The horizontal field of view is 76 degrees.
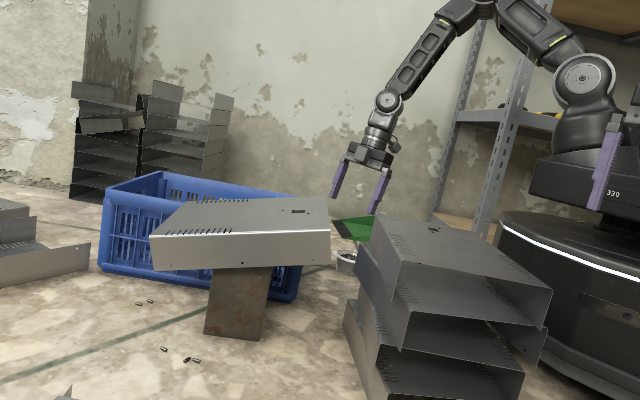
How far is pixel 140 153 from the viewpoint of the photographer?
1.23 meters

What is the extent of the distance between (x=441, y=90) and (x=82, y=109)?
4.189ft

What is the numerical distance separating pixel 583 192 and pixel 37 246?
3.630ft

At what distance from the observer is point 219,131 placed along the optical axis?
1354 millimetres

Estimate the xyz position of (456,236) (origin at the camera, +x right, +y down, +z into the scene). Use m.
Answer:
(0.232, 0.062, 0.693)

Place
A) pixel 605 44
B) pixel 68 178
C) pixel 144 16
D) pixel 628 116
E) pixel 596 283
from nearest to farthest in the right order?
pixel 628 116
pixel 596 283
pixel 68 178
pixel 144 16
pixel 605 44

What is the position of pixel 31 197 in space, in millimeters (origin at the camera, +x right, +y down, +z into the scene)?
(-833, -7, 1177)

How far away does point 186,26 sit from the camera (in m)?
1.54

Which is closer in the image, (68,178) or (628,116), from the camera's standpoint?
(628,116)

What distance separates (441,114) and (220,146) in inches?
34.87

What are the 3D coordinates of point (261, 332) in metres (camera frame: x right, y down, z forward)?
(-0.101, 0.229, 0.704)

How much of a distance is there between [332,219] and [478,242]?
100.9cm

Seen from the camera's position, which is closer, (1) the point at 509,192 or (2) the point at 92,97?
(2) the point at 92,97

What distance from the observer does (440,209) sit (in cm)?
173.2

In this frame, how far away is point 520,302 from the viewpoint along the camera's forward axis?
56.5cm

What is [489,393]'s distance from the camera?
556 millimetres

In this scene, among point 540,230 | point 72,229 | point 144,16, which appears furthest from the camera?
point 144,16

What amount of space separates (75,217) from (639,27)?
2.00 meters

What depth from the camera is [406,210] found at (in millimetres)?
1725

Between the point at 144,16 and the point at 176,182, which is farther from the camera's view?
the point at 144,16

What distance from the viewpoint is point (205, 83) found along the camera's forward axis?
62.52 inches

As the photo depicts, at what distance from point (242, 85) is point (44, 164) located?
2.385 feet

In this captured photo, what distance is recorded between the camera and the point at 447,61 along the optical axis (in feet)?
5.30
